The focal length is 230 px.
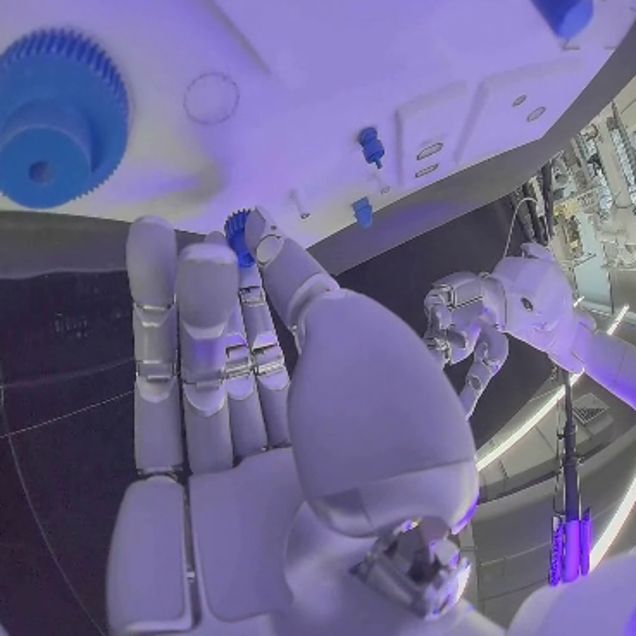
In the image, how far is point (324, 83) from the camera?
0.087m

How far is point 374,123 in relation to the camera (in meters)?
0.126

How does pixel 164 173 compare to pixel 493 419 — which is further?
pixel 493 419

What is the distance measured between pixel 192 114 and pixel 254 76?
0.029m

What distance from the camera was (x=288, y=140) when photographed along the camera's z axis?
0.384 ft

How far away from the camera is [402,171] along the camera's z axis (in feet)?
0.636

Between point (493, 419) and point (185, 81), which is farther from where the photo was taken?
point (493, 419)

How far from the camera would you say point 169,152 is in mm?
86

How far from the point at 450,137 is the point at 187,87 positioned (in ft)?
0.608

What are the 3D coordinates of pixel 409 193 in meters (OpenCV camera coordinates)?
(0.120, -0.128, 0.273)

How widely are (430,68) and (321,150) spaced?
7.9 cm

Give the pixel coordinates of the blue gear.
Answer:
(47, 118)

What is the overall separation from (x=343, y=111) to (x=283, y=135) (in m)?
0.036

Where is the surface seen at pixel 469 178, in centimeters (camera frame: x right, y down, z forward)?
(23.0, -16.5, 28.3)

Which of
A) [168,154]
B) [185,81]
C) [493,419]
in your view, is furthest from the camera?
[493,419]

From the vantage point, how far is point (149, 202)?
0.356 ft

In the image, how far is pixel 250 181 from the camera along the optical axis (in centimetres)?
14.0

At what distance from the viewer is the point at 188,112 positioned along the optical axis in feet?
0.239
